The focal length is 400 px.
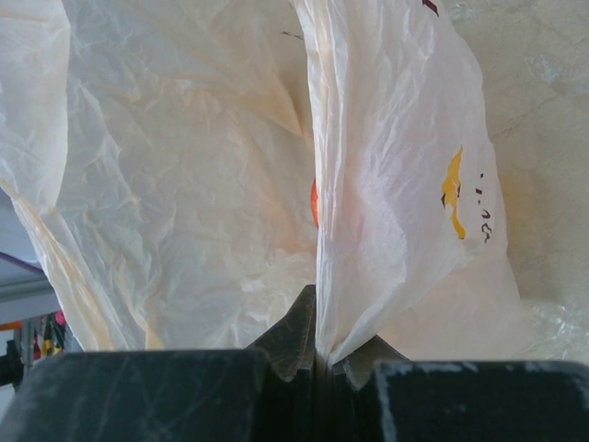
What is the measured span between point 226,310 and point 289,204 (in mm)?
106

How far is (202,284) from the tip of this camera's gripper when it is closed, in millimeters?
181

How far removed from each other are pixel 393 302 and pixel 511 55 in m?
0.240

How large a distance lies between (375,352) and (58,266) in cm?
25.6

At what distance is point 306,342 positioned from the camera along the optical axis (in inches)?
3.63

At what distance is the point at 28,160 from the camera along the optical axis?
268mm

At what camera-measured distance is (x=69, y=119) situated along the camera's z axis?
27.6cm

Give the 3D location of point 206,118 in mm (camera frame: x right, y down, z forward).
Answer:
(-69, -82, 326)

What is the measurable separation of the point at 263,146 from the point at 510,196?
0.665 feet

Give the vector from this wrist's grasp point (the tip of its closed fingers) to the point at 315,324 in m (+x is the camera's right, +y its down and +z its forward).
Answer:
(-0.005, -0.001, -0.044)

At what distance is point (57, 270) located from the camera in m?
0.275

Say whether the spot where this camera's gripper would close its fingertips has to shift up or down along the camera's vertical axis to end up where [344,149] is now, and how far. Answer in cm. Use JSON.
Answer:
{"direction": "up", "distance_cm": 4.8}

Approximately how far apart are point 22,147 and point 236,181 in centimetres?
14.2

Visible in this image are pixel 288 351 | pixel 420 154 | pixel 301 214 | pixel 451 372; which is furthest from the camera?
pixel 301 214

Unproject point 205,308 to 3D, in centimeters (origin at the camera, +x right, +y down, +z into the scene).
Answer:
(-6.6, 6.5, 30.4)

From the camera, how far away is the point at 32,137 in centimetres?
26.9

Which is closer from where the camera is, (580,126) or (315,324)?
(315,324)

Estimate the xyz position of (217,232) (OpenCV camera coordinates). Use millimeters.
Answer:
(-60, 9, 321)

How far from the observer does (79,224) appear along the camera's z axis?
27.5 centimetres

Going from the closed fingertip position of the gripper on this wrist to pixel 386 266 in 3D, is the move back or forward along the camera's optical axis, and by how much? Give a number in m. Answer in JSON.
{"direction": "back", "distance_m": 0.044}

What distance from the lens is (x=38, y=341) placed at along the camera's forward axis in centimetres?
141.5

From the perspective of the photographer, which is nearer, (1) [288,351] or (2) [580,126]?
(1) [288,351]

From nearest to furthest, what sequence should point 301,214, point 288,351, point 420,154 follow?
point 288,351 → point 420,154 → point 301,214

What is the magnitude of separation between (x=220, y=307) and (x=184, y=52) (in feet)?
0.632

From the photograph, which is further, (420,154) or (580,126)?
(580,126)

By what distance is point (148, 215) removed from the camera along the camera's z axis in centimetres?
29.7

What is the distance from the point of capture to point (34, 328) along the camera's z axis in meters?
1.443
